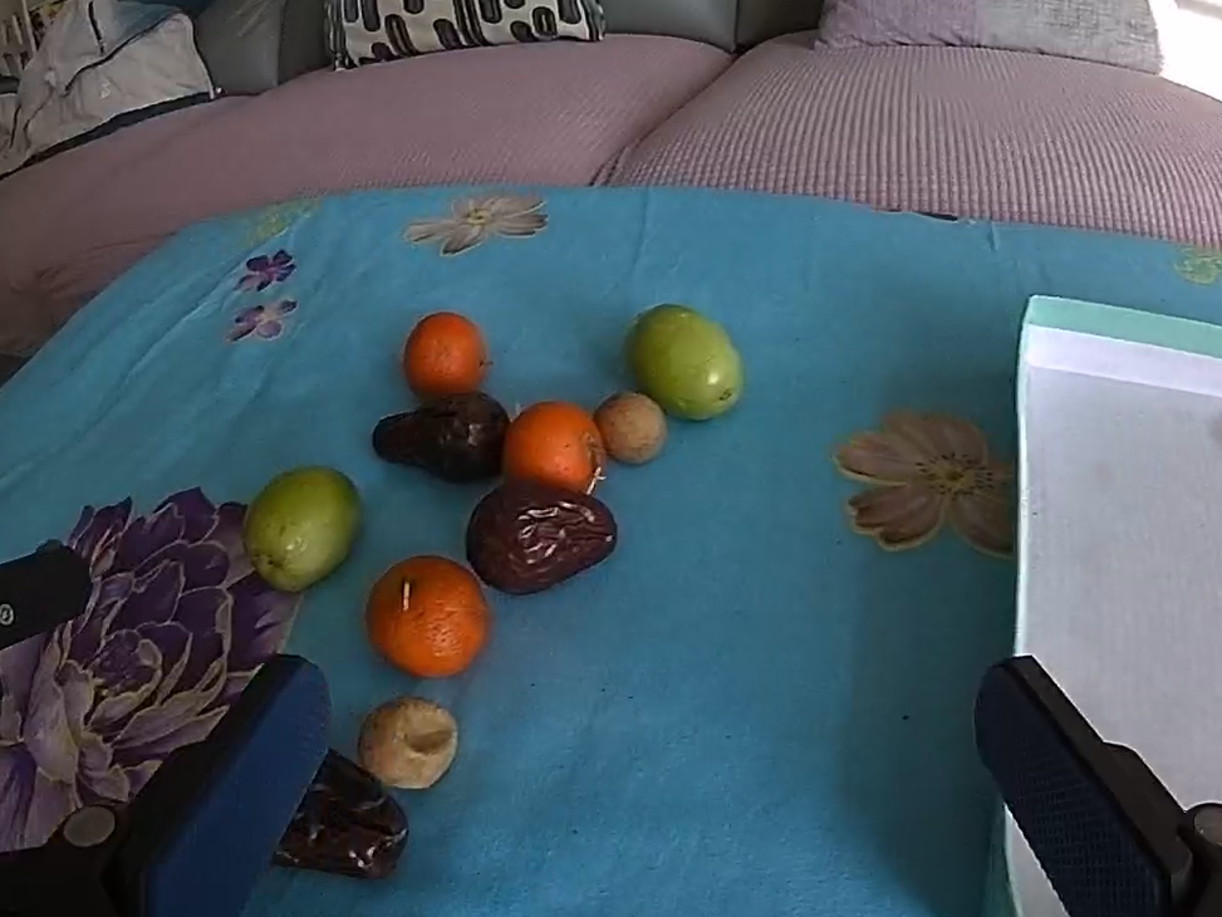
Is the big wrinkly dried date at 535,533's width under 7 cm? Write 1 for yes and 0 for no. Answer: 1
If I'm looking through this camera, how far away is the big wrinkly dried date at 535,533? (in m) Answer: 0.22 m
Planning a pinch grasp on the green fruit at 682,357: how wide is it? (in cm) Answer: 5 cm
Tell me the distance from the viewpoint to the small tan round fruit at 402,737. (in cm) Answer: 18 cm
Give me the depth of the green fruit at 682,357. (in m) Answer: 0.28 m
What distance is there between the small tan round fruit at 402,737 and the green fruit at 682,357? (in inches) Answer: 6 in
